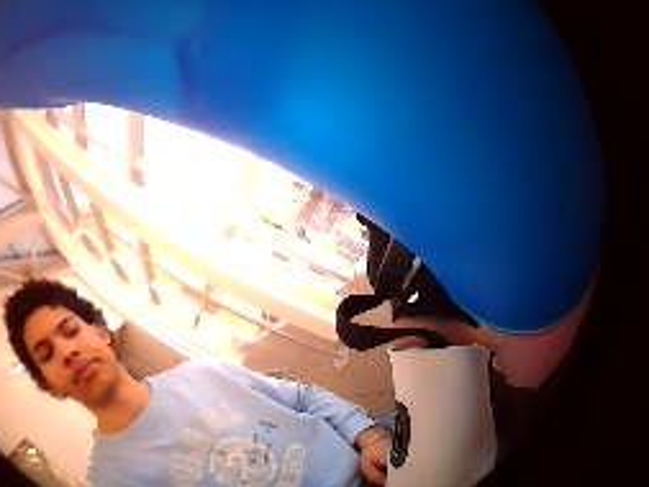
Range to the spot at (101, 196) (metres)?
0.85 m
What depth would a depth sensor at the camera report for the spot at (265, 265) (metres)?
1.44 m
What's the z-distance of the spot at (229, 278) from the camera (metres)?
1.25 m
How far is the spot at (265, 265) located from the spot at (101, 196) (metres)?
1.45 m
Which is closer to where the photo was taken from, the spot at (219, 252) or the spot at (286, 244)?
the spot at (219, 252)
Estimate the camera's range to the spot at (216, 380). Give it in metres.
0.35 m
In this picture, how far from the camera is the spot at (157, 231) (metres)?
1.04 m
